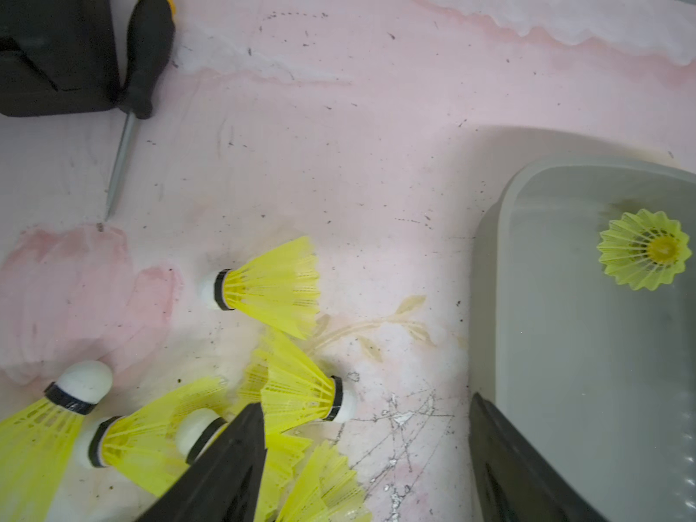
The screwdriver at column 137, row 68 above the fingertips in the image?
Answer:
Yes
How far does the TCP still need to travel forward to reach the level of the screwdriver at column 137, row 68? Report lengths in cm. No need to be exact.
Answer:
Around 17 cm
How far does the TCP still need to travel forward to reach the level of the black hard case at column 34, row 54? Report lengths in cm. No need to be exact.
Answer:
Around 12 cm
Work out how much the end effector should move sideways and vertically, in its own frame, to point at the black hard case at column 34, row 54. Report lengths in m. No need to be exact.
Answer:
0.18 m to the left / 0.11 m up
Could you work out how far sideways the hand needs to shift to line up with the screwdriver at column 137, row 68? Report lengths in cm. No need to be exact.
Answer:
16 cm to the left
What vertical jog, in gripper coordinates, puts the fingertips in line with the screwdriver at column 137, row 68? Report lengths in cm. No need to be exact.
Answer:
10 cm up
